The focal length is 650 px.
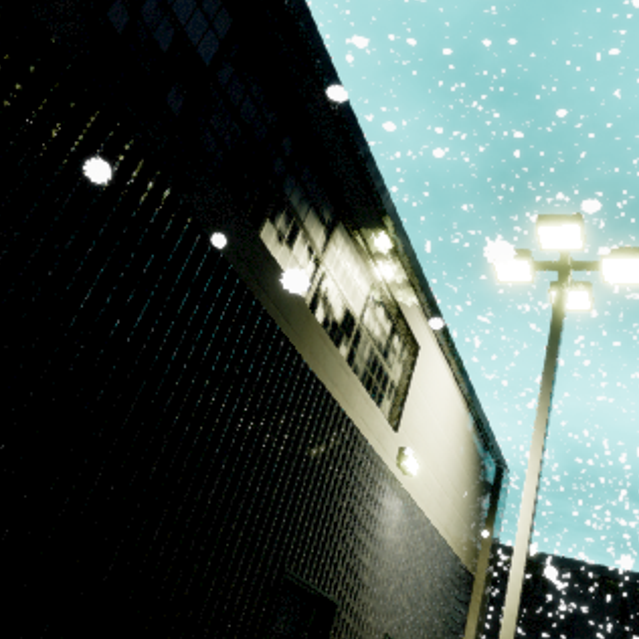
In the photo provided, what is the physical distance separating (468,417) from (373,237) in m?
5.61

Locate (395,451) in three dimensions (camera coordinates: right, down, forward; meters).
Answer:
(1.09, 1.91, 9.43)

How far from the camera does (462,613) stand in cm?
1289

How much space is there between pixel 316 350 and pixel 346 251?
5.03 ft

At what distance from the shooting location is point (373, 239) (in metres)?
8.44

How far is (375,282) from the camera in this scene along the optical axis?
891cm

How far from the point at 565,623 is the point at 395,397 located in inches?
1747

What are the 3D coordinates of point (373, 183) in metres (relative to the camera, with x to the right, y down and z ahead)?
(0.66, -1.71, 8.11)

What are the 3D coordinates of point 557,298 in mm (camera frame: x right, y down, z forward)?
(3990, -370, 11021)

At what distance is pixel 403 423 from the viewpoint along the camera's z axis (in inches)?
381

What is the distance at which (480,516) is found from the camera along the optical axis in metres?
13.8

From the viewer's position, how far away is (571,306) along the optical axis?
39.9 feet

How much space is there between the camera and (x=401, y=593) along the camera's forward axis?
9.89 metres

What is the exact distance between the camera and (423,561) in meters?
10.7

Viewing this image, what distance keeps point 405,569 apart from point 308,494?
12.0ft

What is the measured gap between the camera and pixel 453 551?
40.1 feet

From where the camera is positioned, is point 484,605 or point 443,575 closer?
point 443,575

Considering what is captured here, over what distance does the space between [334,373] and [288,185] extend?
7.42 feet

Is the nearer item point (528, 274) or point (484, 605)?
point (528, 274)

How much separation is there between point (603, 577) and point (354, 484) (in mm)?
45274
